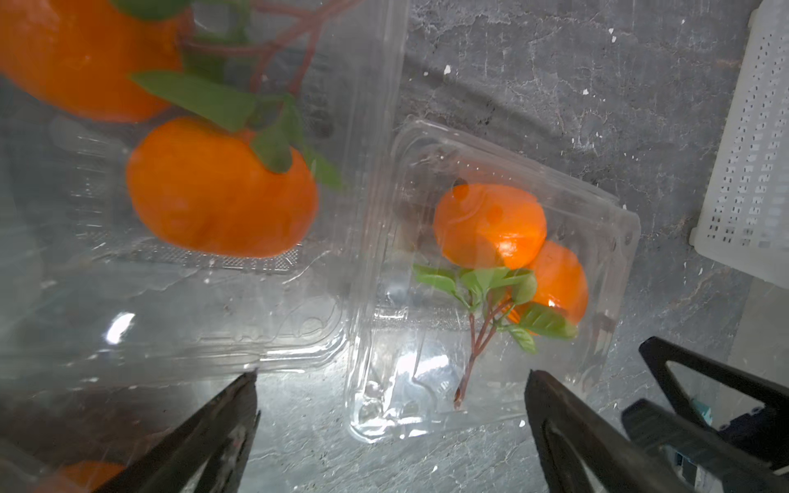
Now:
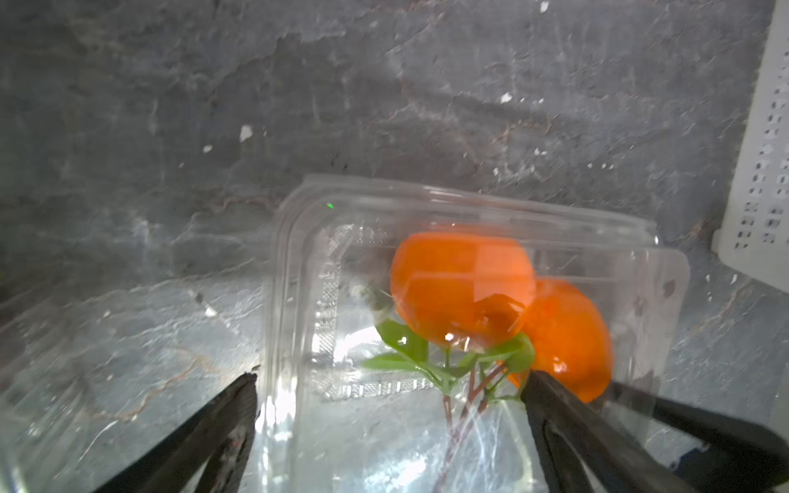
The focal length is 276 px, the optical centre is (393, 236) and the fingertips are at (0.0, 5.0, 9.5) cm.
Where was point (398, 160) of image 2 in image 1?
[522, 114]
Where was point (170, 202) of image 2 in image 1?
[399, 102]
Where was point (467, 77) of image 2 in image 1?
[567, 72]
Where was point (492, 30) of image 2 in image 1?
[585, 45]
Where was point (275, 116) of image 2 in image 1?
[464, 64]
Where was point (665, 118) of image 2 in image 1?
[671, 135]
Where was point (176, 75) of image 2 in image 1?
[422, 22]
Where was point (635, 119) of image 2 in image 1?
[654, 130]
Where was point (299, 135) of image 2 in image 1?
[474, 81]
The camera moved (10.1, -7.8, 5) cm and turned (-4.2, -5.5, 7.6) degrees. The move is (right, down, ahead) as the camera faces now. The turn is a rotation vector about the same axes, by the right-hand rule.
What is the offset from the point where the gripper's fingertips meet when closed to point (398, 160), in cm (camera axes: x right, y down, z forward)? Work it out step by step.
Same point in image 1: (522, 114)
Lens distortion: small
Corrected for the turn = (522, 114) rotated by (4.2, 5.5, -7.6) degrees = (541, 62)
Parallax in x = 541 - 398 = 143 px
Pixels from centre = 541 - 393 = 148 px
Depth = (focal length * move right - pixels from centre * move ahead) / parallax = (276 * 10.1 - 148 * 5) / 143 = (2787.6 - 740) / 143 = 2047.6 / 143 = 14.3 cm
Right of the camera: about 0.3 cm
Down from the camera: about -3.7 cm
Offset = (right, down, depth) - fingertips = (0.3, -3.7, 14.3) - (0.0, 5.0, 9.5) = (0.3, -8.7, 4.8) cm
Between the fingers? no
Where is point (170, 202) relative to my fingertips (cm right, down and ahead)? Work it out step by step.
Same point in image 1: (399, 102)
Lens distortion: small
Corrected for the turn = (399, 102) rotated by (4.2, 5.5, -7.6) degrees = (406, 74)
Parallax in x = 406 - 170 = 236 px
Pixels from centre = 406 - 393 = 13 px
Depth = (focal length * move right - pixels from centre * move ahead) / parallax = (276 * 10.1 - 13 * 5) / 236 = (2787.6 - 65) / 236 = 2722.6 / 236 = 11.5 cm
Right of the camera = (x - centre x) * depth / focal length = (170 - 393) * 11.5 / 276 = -9.3 cm
Down from the camera = (y - centre y) * depth / focal length = (202 - 236) * 11.5 / 276 = -1.4 cm
Offset = (right, down, depth) - fingertips = (-9.3, -1.4, 11.5) - (0.0, 5.0, 9.5) = (-9.3, -6.4, 2.0) cm
Between the fingers? no
